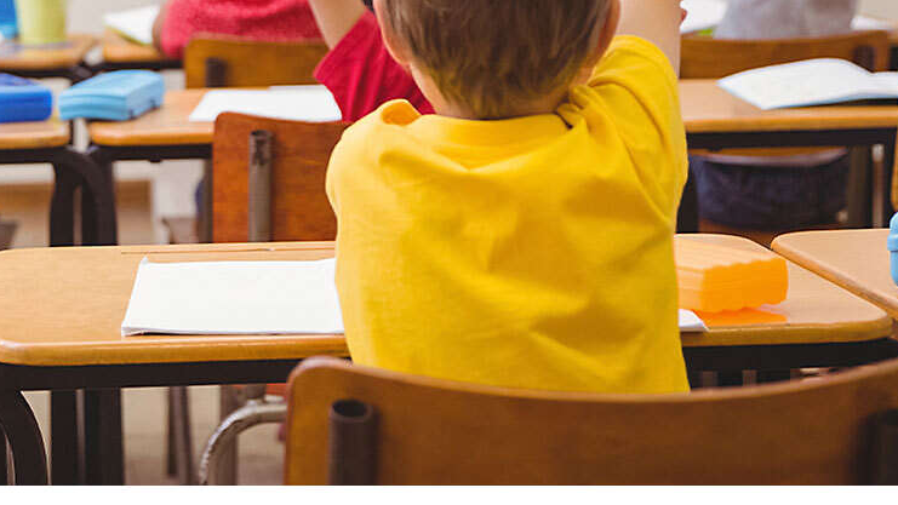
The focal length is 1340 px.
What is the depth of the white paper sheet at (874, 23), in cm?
356.4
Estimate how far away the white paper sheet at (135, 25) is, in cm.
333.8
